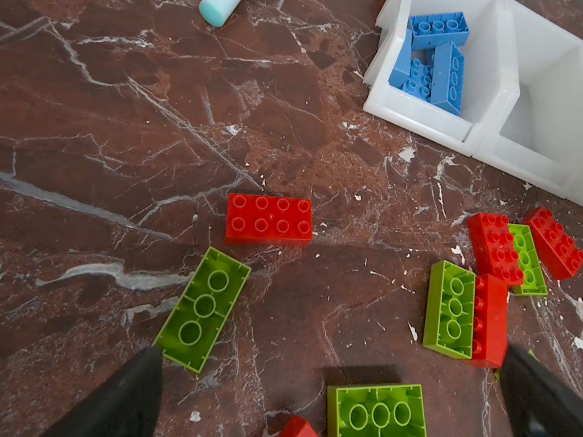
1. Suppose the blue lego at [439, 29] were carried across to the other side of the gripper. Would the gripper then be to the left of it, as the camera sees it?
no
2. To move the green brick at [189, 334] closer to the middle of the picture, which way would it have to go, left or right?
right
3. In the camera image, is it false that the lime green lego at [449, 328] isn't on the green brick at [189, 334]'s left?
no
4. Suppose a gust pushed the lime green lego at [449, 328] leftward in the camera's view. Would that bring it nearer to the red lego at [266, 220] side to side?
yes
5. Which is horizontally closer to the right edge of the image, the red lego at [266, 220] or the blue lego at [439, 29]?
the blue lego
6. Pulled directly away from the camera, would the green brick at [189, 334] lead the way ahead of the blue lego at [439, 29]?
no
